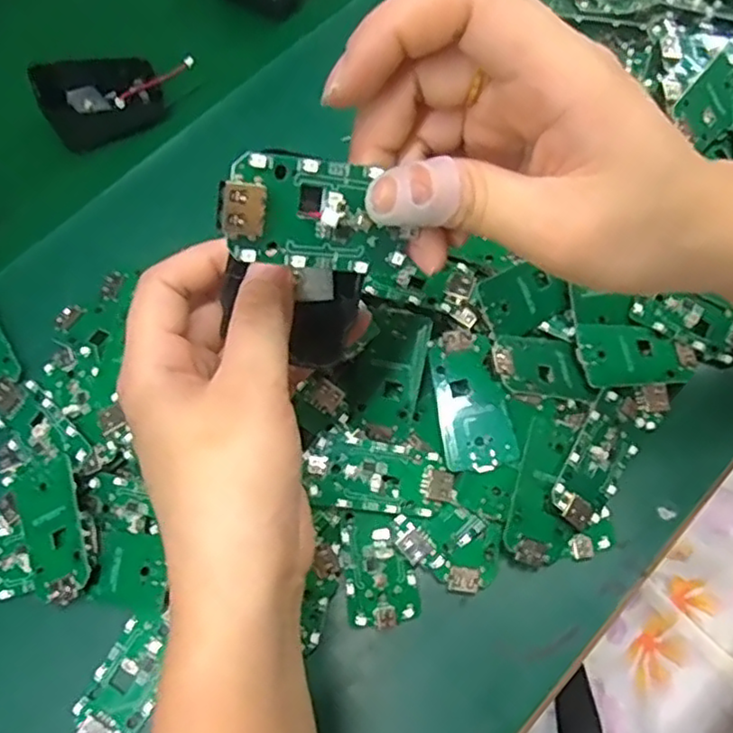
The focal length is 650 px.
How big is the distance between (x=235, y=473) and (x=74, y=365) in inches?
6.85

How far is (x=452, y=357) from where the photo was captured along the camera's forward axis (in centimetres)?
29.9

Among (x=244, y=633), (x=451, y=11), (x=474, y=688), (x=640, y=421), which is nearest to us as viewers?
(x=451, y=11)

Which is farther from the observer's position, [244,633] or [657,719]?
[657,719]

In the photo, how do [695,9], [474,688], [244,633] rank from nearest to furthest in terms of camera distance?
1. [244,633]
2. [474,688]
3. [695,9]

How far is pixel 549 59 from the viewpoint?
0.161 metres

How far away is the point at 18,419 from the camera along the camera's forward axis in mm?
319

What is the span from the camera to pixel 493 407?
0.293 metres

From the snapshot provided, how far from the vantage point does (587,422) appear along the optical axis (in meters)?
0.295

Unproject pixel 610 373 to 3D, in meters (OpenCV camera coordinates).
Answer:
(0.115, 0.003, 0.306)

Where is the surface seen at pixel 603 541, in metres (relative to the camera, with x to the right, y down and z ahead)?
(0.106, 0.078, 0.292)

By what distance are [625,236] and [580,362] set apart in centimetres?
13.5

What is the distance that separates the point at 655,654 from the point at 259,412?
249 millimetres

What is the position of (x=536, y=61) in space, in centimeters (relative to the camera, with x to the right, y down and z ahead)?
(4.2, -7.6, 16.1)

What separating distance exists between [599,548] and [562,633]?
4.1cm

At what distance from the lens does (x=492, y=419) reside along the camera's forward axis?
11.47 inches

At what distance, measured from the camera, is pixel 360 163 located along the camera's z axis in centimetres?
19.1

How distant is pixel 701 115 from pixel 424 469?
9.31 inches

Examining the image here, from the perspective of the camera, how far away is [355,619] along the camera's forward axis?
28.1 centimetres

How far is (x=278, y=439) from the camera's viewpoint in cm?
19.4

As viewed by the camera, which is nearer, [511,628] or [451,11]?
[451,11]

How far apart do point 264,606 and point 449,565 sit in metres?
0.122
